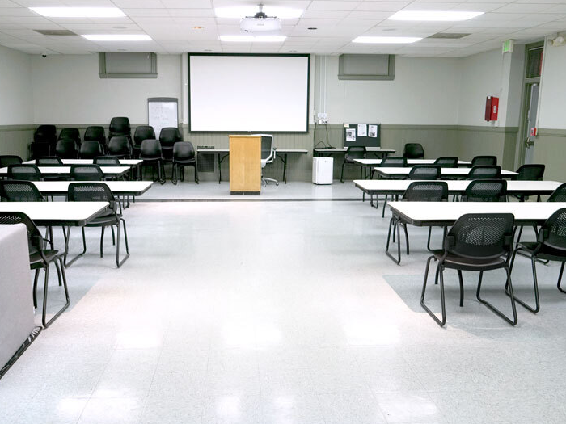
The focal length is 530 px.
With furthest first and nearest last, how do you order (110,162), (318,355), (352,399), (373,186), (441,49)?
(441,49) > (110,162) > (373,186) > (318,355) > (352,399)

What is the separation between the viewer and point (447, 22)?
26.5 ft

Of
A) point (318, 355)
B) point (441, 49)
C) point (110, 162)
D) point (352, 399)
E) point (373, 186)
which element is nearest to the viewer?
point (352, 399)

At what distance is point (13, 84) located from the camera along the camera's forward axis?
432 inches

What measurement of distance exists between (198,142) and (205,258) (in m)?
7.04

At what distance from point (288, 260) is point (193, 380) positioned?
2.64 meters

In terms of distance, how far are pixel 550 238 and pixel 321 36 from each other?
6355 millimetres

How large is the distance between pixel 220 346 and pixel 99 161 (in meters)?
5.57

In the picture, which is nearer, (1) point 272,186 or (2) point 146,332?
(2) point 146,332

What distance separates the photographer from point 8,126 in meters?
10.7

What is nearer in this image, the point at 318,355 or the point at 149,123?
the point at 318,355

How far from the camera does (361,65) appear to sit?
12356 mm

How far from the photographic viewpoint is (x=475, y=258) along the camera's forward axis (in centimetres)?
400

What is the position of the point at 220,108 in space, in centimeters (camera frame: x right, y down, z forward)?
(-145, -238, 1207)

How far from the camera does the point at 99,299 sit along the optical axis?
4333mm

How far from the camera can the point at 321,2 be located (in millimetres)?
6713

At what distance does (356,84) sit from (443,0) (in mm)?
5880

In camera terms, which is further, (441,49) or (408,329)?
(441,49)

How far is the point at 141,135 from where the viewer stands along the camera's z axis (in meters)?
11.7

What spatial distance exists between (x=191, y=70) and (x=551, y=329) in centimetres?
974

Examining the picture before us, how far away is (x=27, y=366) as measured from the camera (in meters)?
3.15

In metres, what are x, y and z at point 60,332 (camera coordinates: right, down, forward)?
(-1.57, 0.85, 3.65)

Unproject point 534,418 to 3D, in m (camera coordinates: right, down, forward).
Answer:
(1.28, 1.05, 2.76)
